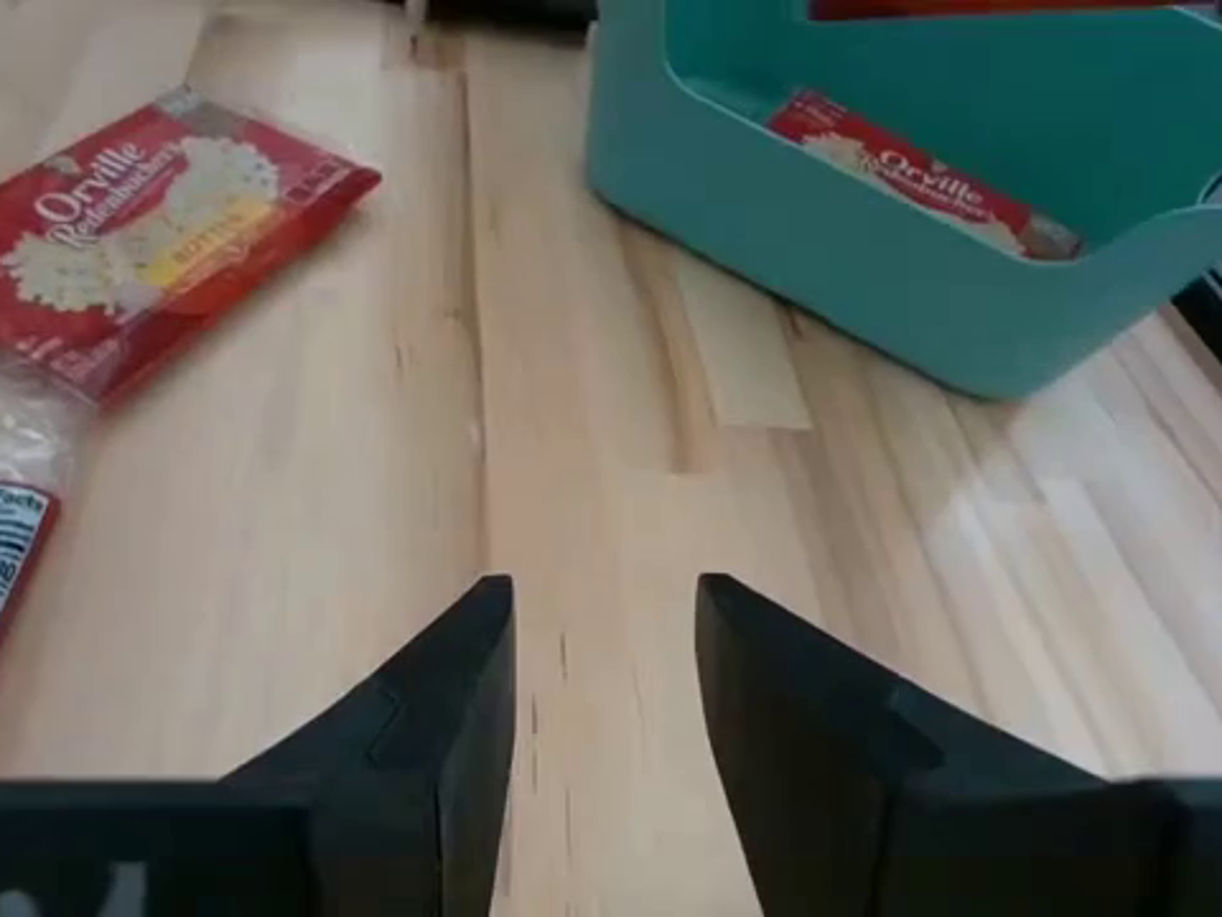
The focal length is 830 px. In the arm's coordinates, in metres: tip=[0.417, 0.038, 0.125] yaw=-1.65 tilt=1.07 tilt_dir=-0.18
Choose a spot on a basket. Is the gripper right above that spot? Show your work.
Basket: at (925, 281)
Going straight down, the gripper lands at: (481, 868)
Offset right in the picture ≈ 0.160 m
Offset up in the picture ≈ 0.209 m
Picture right, in the arm's axes = (cos(yaw), sin(yaw)) = (cos(-1.65), sin(-1.65)) = (-0.079, -0.997)
Picture up, in the arm's axes = (-sin(yaw), cos(yaw)) = (0.997, -0.079)
Move = offset right × picture right + offset up × picture up = 0.160 × (-0.079, -0.997) + 0.209 × (0.997, -0.079) = (0.196, -0.176) m
New position = tip + move = (0.417, 0.038) + (0.196, -0.176) = (0.613, -0.138) m
Distance to move = √(0.196² + (-0.176)²) = 0.263 m
Lined up (within 0.02 m)? 0.263 ≥ 0.02, so no
